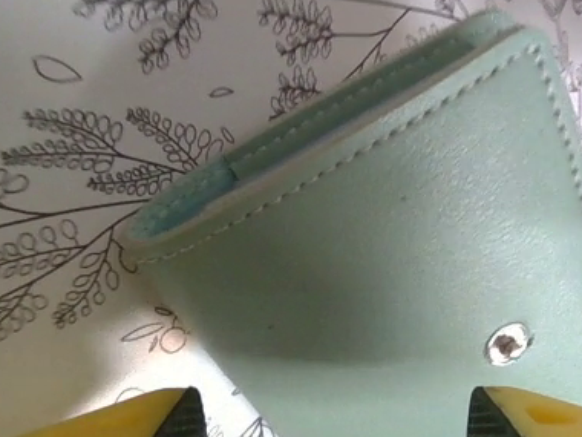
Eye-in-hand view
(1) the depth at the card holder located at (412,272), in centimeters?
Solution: 9.8 centimeters.
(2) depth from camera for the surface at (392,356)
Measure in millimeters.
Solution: 106 millimeters.
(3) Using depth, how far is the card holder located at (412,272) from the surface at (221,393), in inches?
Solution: 1.9 inches.
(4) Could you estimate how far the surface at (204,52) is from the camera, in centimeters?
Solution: 10.7 centimeters.
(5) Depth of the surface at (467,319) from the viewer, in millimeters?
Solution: 105 millimeters.
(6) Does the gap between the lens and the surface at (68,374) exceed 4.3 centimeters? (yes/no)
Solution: Yes.
